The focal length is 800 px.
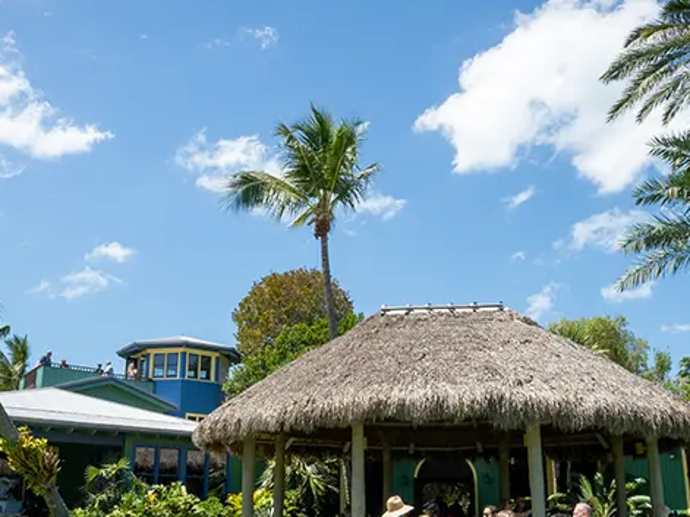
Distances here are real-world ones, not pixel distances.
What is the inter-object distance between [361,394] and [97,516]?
254 inches

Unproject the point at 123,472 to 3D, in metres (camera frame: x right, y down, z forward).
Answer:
(-6.17, 5.98, 21.57)

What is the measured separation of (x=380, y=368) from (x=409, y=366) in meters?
0.58

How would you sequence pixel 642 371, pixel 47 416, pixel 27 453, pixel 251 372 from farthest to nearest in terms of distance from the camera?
pixel 642 371, pixel 251 372, pixel 47 416, pixel 27 453

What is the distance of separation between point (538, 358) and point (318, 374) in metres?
4.09

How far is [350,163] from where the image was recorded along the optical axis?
23.8m

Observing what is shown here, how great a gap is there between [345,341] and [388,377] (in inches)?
121

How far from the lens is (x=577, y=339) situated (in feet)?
140

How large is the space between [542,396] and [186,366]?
22902 millimetres

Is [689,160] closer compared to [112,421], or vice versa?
[689,160]

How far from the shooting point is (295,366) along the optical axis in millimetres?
16401

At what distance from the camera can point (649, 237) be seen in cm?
1765

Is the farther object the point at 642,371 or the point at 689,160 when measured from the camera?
the point at 642,371

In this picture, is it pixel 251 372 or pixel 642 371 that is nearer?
pixel 251 372

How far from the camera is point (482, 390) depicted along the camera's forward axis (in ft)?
41.5

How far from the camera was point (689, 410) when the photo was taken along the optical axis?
47.1 feet

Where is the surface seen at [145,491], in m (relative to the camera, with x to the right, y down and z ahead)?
(-5.15, 6.04, 19.97)

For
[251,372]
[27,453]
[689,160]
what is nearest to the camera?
[27,453]

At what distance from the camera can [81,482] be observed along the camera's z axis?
23.4m

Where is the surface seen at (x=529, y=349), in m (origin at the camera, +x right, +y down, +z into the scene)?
(3.45, 1.74, 14.91)

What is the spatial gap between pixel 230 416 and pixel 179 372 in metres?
19.1

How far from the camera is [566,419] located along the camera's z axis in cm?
1253

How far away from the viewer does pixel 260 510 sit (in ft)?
61.3
